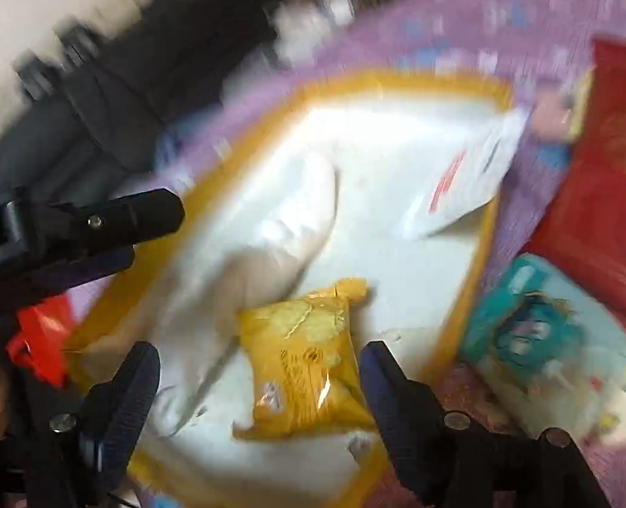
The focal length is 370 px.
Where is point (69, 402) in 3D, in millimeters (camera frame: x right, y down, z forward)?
(-524, 336, 638)

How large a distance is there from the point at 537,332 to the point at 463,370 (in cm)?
4.3

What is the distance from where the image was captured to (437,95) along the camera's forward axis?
253mm

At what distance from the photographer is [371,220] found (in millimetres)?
233

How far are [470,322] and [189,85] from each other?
3.763 feet

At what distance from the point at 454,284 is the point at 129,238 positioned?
0.514 feet

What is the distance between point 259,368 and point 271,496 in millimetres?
61

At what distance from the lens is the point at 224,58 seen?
107.9cm

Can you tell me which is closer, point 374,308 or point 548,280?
point 548,280

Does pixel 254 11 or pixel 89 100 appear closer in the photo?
pixel 89 100

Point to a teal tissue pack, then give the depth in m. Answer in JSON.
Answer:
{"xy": [539, 332], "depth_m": 0.131}

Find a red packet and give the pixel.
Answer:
(623, 182)

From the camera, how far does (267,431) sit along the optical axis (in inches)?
5.90

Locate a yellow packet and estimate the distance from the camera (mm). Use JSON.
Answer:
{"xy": [301, 362], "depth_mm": 152}

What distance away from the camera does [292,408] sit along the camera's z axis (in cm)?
14.6

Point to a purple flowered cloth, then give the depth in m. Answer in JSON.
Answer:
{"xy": [503, 14], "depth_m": 0.375}

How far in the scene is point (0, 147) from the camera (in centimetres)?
78.3

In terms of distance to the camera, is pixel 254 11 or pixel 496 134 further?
pixel 254 11

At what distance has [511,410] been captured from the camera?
12.9 cm

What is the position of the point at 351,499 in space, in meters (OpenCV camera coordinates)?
(0.016, 0.085, 0.108)

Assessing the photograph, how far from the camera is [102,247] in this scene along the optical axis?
11.3 cm

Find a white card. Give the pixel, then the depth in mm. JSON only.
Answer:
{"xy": [461, 182], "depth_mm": 182}
